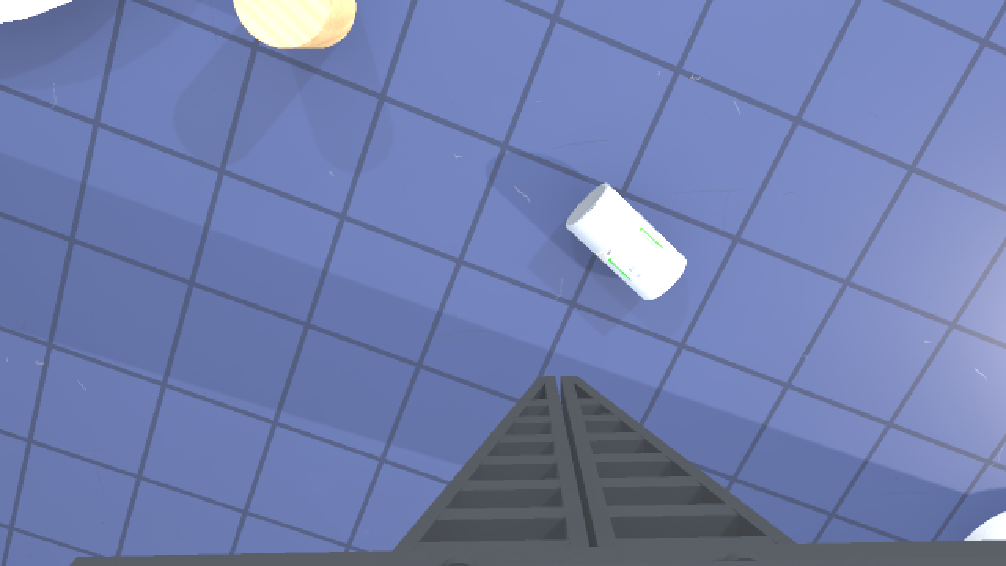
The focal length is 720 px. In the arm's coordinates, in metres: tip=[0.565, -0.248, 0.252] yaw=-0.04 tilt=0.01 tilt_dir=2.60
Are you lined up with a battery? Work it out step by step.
Battery: pixel (626, 242)
Going straight down, the gripper lands at: (535, 211)
Gap right in the image ≈ 0.037 m
Gap up in the image ≈ -0.009 m
Image right, in the arm's axes = (cos(yaw), sin(yaw)) = (cos(-0.04), sin(-0.04)) = (0.999, -0.040)
Image up, in the arm's axes = (-sin(yaw), cos(yaw)) = (0.040, 0.999)
Move = gap right * image right + gap up * image up = 0.037 * (0.999, -0.040) + (-0.009) * (0.040, 0.999) = (0.037, -0.010) m
Goal = tip + move = (0.565, -0.248) + (0.037, -0.010) = (0.602, -0.258) m
Length of the move = sqrt(0.037^2 + (-0.010)^2) = 0.038 m
Lined up (within 0.02 m)? 0.038 >= 0.02, so no
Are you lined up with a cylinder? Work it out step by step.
Cylinder: pixel (297, 21)
Going straight down, the gripper lands at: (535, 211)
Gap right in the image ≈ -0.087 m
Gap up in the image ≈ 0.083 m
Image right, in the arm's axes = (cos(yaw), sin(yaw)) = (cos(-0.04), sin(-0.04)) = (0.999, -0.040)
Image up, in the arm's axes = (-sin(yaw), cos(yaw)) = (0.040, 0.999)
Move = gap right * image right + gap up * image up = -0.087 * (0.999, -0.040) + 0.083 * (0.040, 0.999) = (-0.084, 0.086) m
Goal = tip + move = (0.565, -0.248) + (-0.084, 0.086) = (0.481, -0.162) m
Length of the move = sqrt((-0.084)^2 + 0.086^2) = 0.120 m
Lined up (within 0.02 m)? 0.120 >= 0.02, so no
